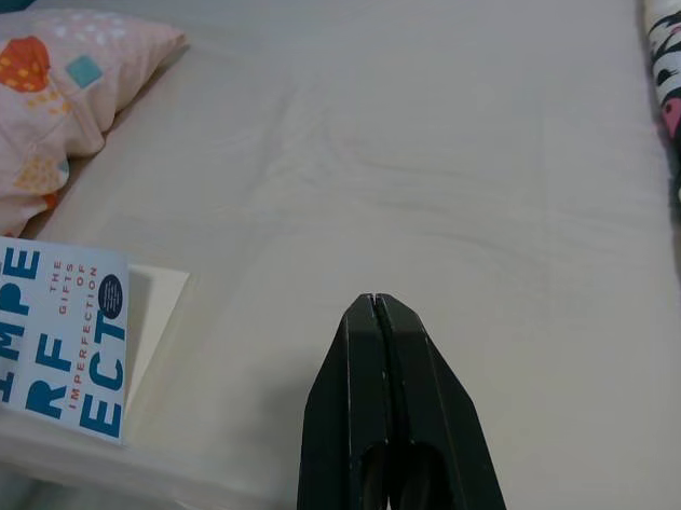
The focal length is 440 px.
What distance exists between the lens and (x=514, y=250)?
1.237 feet

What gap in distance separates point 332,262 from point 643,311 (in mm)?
250

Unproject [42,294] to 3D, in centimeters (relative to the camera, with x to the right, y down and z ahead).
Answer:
(-25.7, 3.4, 37.5)

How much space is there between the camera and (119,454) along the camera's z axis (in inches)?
13.16

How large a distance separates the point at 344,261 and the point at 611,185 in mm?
258

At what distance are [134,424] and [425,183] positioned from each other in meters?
0.34

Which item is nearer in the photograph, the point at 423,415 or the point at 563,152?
the point at 423,415

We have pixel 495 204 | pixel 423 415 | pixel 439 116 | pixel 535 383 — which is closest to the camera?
pixel 423 415

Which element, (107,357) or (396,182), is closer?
(107,357)

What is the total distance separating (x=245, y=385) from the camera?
345mm

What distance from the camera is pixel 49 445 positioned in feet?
1.16

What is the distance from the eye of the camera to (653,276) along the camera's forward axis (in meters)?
0.35

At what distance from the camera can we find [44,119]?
0.50 meters

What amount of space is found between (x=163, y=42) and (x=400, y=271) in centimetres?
50.2

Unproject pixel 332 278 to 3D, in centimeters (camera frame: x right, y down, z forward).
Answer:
(-0.6, 2.0, 38.8)

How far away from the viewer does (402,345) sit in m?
0.08

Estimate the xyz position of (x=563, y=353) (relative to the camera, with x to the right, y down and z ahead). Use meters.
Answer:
(0.165, 0.072, 0.321)

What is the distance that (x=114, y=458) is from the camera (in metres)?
0.33

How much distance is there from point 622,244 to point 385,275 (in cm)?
20.0

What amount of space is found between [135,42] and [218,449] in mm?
540

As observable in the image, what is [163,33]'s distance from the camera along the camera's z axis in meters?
0.62

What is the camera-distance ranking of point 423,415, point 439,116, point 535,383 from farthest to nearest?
point 439,116 > point 535,383 > point 423,415

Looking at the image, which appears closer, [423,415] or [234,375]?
[423,415]
